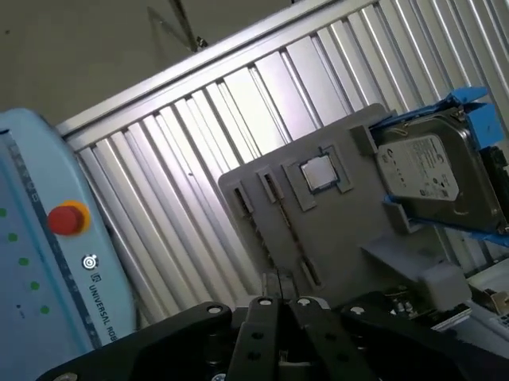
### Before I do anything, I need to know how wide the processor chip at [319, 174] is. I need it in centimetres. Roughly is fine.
Roughly 3 centimetres.

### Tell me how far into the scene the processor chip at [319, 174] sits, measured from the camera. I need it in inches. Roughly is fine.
14 inches.

